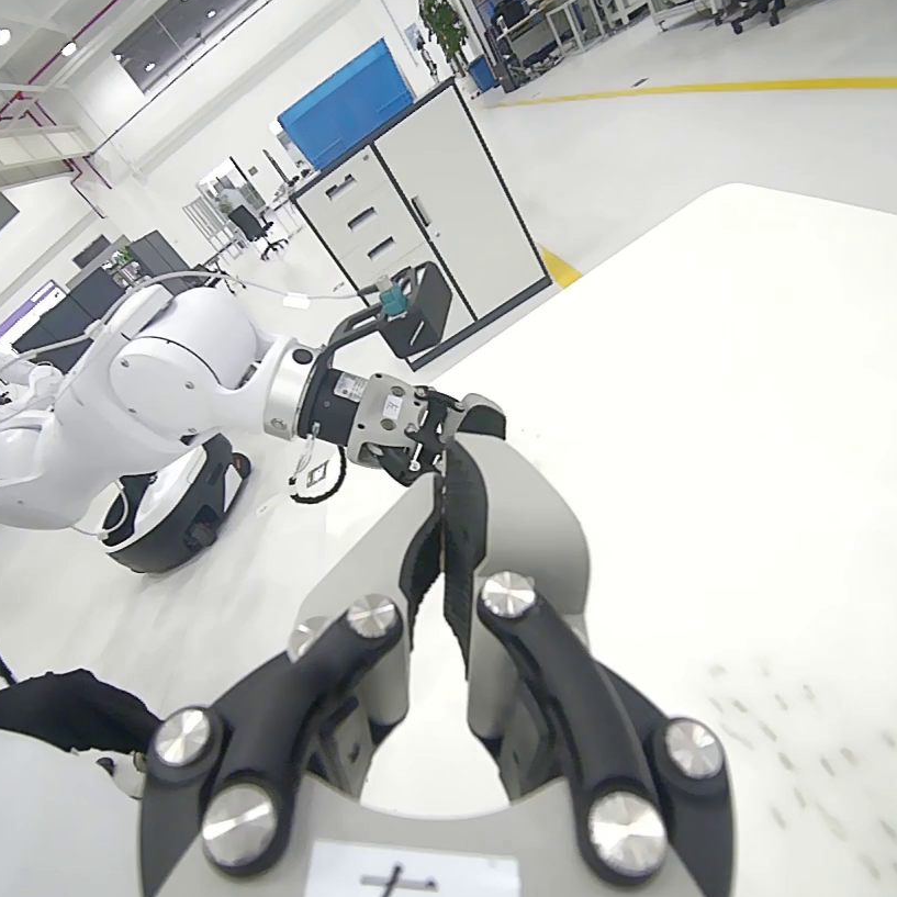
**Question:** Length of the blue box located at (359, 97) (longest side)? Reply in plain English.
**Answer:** It's 1.4 ft long.

